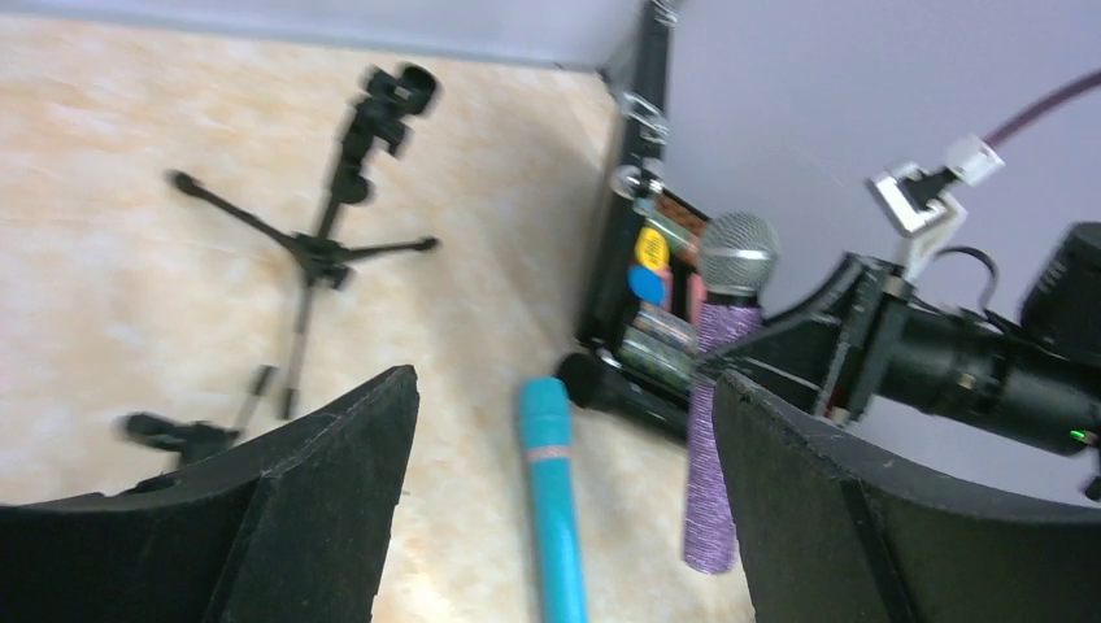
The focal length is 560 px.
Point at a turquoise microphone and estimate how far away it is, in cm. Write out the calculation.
Pixel: (544, 401)
Edge pixels: (531, 502), (572, 499)
Size in the image = sqrt((572 - 531)**2 + (502 - 499)**2) = 41 px
Physical size ~ 3.3 cm
Distance = focal length * physical size / size in the image = 560 * 3.3 / 41 = 45.1 cm
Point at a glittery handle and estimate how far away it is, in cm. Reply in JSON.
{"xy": [727, 323], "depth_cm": 35.0}
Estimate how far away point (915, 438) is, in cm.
69.1
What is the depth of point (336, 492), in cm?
9.8
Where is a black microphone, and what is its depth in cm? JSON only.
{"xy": [597, 388], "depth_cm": 50.5}
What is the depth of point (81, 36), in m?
0.46
